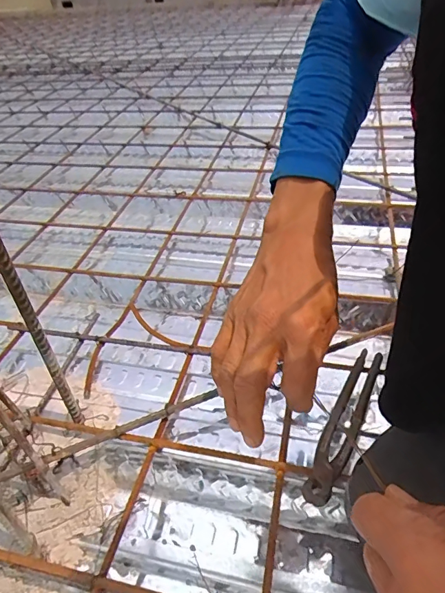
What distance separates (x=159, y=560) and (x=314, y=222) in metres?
0.40

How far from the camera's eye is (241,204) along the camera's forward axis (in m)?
0.94

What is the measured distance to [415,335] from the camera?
327mm

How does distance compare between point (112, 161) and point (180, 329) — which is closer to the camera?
point (180, 329)

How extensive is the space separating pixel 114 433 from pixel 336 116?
412mm

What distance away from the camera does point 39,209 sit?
1.07m

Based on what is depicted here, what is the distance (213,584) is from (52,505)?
0.21m

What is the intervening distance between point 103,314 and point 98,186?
1.468 ft

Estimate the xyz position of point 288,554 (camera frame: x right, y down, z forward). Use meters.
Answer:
(0.071, 0.279, 0.454)

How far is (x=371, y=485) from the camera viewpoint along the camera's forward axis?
0.41m

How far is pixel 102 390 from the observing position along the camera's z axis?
58.0 centimetres

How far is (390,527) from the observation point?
0.20 metres

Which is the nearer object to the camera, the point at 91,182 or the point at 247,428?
the point at 247,428

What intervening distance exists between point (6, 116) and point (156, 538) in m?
1.58

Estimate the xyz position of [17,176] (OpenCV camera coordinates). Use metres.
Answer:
(-0.564, -0.330, 1.147)

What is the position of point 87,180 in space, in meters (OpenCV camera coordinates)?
(-0.352, -0.304, 1.088)

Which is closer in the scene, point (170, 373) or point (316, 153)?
point (316, 153)

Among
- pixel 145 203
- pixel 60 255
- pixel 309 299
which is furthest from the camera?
pixel 145 203

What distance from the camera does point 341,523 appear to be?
1.519 ft

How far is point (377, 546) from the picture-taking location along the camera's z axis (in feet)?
0.64

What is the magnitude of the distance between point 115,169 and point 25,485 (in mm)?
797

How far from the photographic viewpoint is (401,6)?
0.32 meters

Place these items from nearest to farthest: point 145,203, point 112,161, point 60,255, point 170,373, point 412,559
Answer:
point 412,559 → point 170,373 → point 60,255 → point 145,203 → point 112,161
